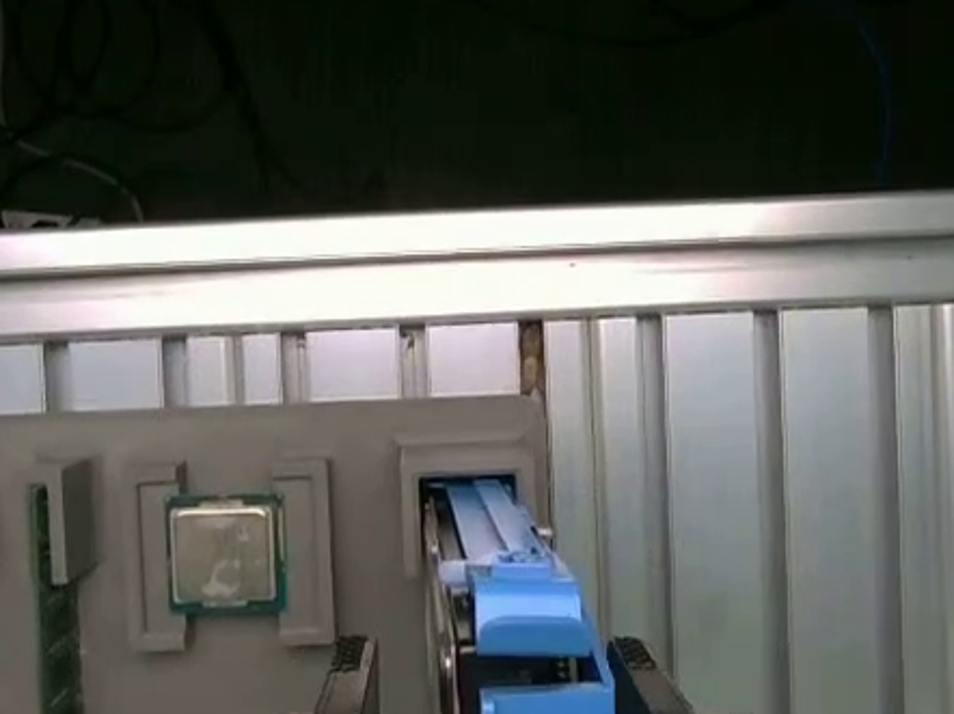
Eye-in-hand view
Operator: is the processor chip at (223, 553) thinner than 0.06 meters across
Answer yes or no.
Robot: Yes.
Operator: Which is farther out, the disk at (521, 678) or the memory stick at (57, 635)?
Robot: The memory stick is the more distant one.
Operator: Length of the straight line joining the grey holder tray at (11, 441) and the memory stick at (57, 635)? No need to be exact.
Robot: I'd say 6 centimeters.
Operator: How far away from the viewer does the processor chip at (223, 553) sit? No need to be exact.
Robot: 26 centimeters from the camera.
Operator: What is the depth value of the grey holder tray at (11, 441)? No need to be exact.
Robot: The grey holder tray at (11, 441) sits about 27 centimeters away.
